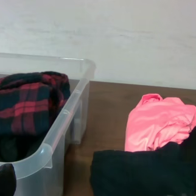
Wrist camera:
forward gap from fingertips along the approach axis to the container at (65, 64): 12 in
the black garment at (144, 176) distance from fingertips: 7 in
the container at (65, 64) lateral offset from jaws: left 4 in
